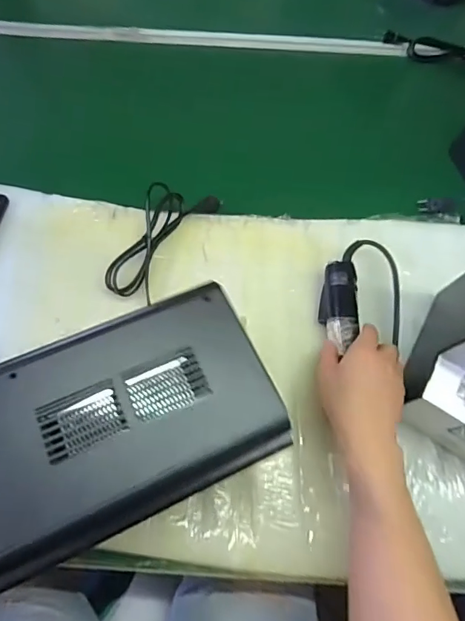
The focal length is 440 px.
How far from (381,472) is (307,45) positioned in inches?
34.10

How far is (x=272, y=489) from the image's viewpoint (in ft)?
1.702

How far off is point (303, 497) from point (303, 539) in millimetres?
38

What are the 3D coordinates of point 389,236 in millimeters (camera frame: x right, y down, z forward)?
(218, -115, 673)

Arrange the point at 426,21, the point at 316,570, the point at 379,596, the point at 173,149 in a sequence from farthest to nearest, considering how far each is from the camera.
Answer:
the point at 426,21 > the point at 173,149 > the point at 316,570 > the point at 379,596

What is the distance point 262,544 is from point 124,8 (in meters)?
1.227

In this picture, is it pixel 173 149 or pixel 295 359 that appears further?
pixel 173 149

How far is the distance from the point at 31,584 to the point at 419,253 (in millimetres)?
696

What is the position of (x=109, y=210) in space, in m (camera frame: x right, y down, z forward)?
(-0.182, -0.150, 0.612)

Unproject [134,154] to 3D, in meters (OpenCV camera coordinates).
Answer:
(-0.186, -0.294, 0.773)

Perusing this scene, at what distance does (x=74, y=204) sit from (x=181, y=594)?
0.528 metres

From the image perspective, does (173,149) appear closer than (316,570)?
No

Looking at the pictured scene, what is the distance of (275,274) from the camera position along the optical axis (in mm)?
617

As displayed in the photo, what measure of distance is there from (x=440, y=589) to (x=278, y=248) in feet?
1.260

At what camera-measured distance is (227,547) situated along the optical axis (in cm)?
49.3

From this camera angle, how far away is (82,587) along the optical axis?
646mm

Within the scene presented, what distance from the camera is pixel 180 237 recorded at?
0.622m

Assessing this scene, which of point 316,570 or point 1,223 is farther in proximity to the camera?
point 1,223

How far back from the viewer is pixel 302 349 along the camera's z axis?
586 mm

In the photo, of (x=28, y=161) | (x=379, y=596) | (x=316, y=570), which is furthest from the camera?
(x=28, y=161)

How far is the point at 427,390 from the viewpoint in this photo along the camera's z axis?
1.681ft

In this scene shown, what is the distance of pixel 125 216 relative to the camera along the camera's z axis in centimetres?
62.1

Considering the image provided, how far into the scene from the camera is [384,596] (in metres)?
0.428
